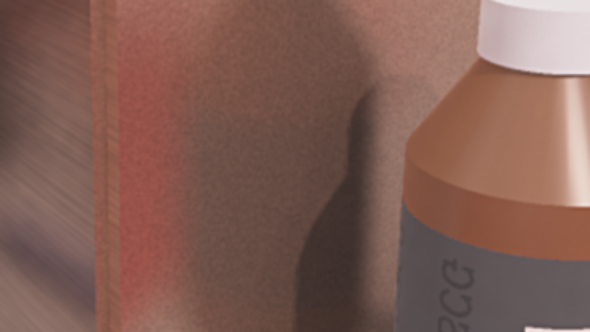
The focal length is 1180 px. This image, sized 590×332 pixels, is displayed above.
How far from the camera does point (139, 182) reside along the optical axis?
0.867 ft

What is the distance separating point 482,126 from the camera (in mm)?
248

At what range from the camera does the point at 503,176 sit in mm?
242

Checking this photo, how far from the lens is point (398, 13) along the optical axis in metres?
0.295

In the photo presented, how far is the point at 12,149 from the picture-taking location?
30.1 centimetres
